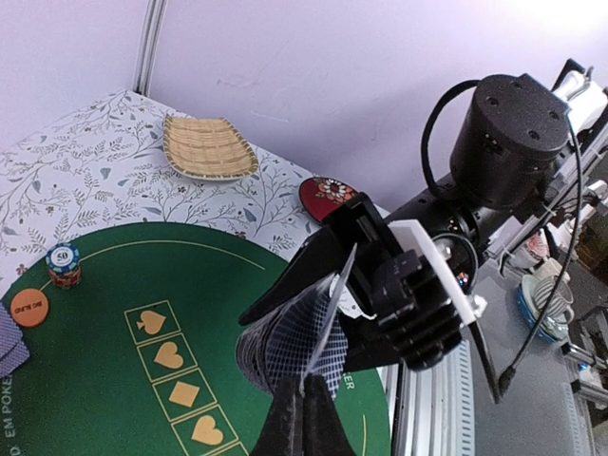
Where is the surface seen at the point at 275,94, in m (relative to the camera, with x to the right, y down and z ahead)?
(-0.056, -0.283, 0.669)

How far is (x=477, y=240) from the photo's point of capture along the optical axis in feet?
0.638

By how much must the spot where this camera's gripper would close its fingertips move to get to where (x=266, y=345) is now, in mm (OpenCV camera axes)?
(-15, -2, 33)

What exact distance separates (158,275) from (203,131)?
341 mm

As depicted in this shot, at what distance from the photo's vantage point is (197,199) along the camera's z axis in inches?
19.50

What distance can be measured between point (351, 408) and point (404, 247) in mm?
267

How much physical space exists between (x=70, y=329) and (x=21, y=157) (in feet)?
1.112

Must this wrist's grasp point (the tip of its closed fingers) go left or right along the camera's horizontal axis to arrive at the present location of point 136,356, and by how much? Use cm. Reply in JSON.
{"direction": "left", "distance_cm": 17.4}

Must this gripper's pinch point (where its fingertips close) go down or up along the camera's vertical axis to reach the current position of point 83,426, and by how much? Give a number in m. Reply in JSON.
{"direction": "down", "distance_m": 0.138}

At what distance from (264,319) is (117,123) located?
1.944 ft

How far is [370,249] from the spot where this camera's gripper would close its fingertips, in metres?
0.097

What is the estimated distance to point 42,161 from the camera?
16.19 inches

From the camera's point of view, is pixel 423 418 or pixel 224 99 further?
pixel 224 99

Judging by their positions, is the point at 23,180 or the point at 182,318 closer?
the point at 182,318

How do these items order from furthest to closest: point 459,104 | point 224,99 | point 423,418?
point 224,99 > point 459,104 > point 423,418

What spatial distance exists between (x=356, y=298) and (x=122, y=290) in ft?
0.909

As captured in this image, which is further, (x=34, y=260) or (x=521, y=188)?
(x=34, y=260)

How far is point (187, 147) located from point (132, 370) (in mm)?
405

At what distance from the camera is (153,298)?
1.140ft

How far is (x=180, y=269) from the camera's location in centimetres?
39.2

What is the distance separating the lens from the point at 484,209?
18.8cm

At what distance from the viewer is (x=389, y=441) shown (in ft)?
1.053

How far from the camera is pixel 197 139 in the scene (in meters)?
0.587

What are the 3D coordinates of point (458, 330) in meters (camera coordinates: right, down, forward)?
(0.050, 0.034, 0.091)

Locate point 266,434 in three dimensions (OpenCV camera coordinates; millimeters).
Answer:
(-8, 47, 61)

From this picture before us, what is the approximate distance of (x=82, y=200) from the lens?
1.311 ft

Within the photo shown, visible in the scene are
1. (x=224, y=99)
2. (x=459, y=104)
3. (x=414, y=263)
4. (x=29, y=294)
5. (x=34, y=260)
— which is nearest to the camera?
(x=414, y=263)
